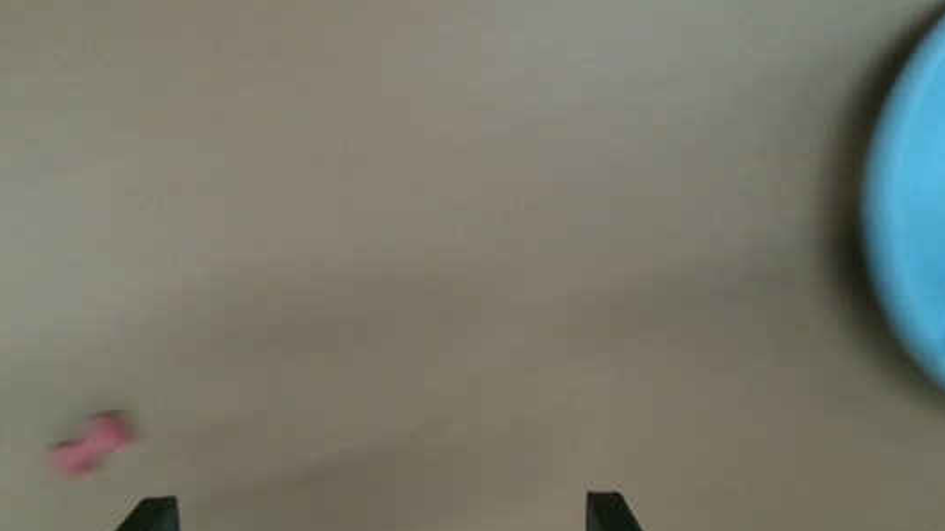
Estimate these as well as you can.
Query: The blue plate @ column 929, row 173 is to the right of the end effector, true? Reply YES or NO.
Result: YES.
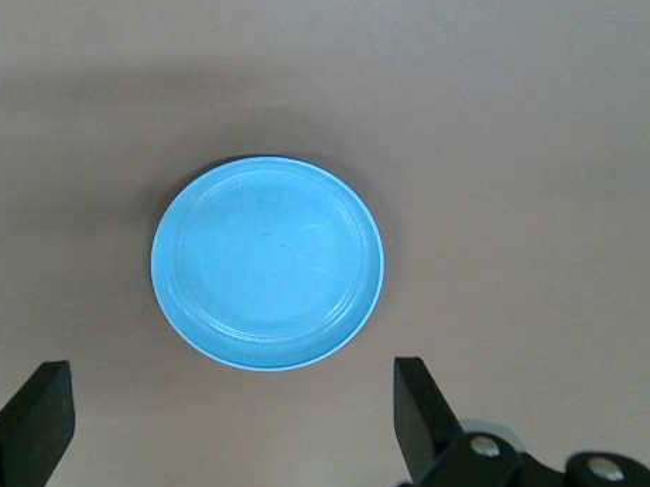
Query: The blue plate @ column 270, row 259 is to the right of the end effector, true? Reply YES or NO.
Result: YES.
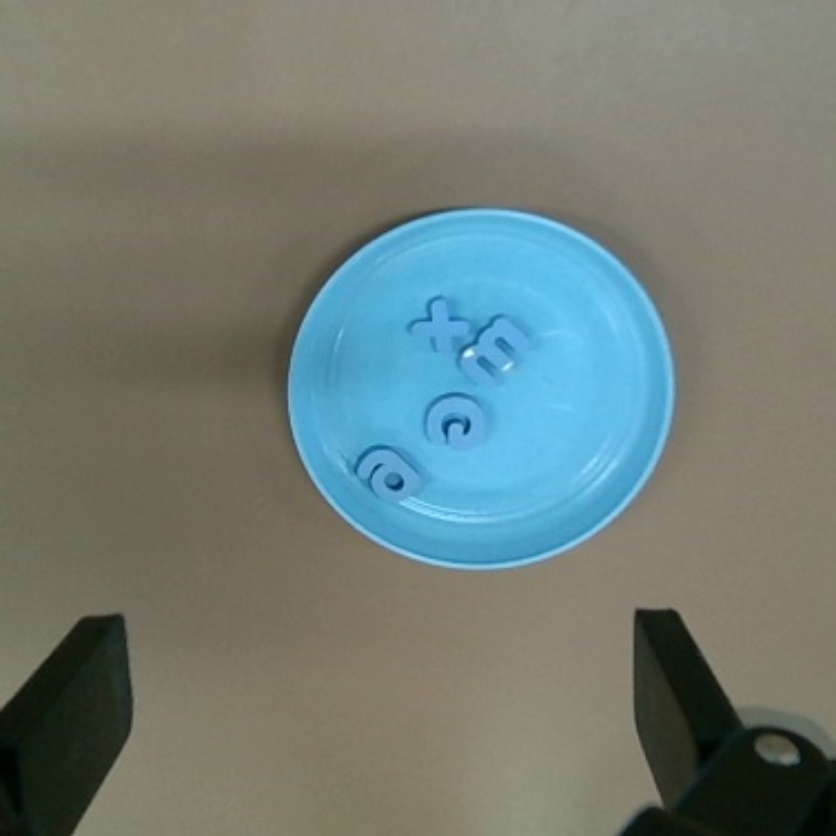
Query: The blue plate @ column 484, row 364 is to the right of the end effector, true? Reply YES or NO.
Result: YES.
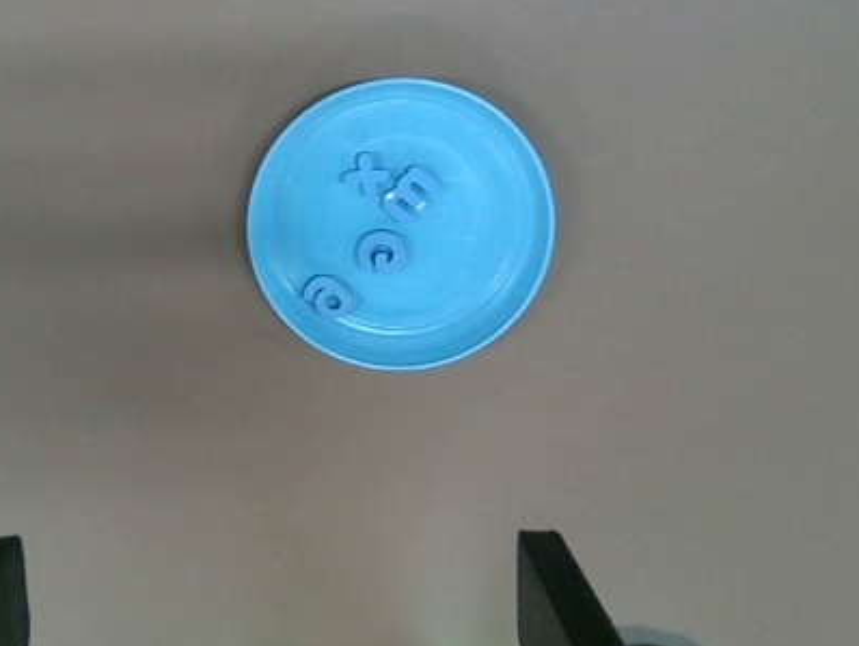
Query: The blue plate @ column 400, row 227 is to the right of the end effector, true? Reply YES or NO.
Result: YES.
